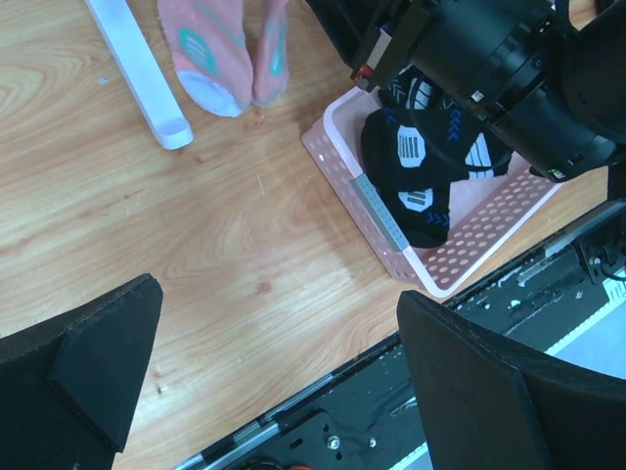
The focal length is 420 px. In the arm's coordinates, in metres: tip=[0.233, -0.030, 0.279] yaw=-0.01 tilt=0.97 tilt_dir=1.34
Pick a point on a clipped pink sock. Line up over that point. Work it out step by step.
Clipped pink sock: pixel (203, 41)
Where the gripper would land: (192, 274)
Error right in the picture ≈ -0.004 m
Error up in the picture ≈ 0.195 m
Picture right, in the arm's axes = (cos(yaw), sin(yaw)) = (cos(-0.01), sin(-0.01)) = (1.000, -0.010)
Picture up, in the arm's axes = (-sin(yaw), cos(yaw)) = (0.010, 1.000)
Move = error right × picture right + error up × picture up = -0.004 × (1.000, -0.010) + 0.195 × (0.010, 1.000) = (-0.002, 0.195) m
Goal = tip + move = (0.233, -0.030) + (-0.002, 0.195) = (0.231, 0.165) m
Length of the move = √((-0.002)² + 0.195²) = 0.195 m
Already lined up (within 0.02 m)? 0.195 ≥ 0.02, so no
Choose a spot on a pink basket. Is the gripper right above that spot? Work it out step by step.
Pink basket: pixel (495, 203)
Where the gripper would land: (192, 274)
Error right in the picture ≈ 0.338 m
Error up in the picture ≈ 0.085 m
Picture right, in the arm's axes = (cos(yaw), sin(yaw)) = (cos(-0.01), sin(-0.01)) = (1.000, -0.010)
Picture up, in the arm's axes = (-sin(yaw), cos(yaw)) = (0.010, 1.000)
Move = error right × picture right + error up × picture up = 0.338 × (1.000, -0.010) + 0.085 × (0.010, 1.000) = (0.339, 0.082) m
Goal = tip + move = (0.233, -0.030) + (0.339, 0.082) = (0.572, 0.052) m
Length of the move = √(0.339² + 0.082²) = 0.349 m
Lined up (within 0.02 m)? 0.349 ≥ 0.02, so no
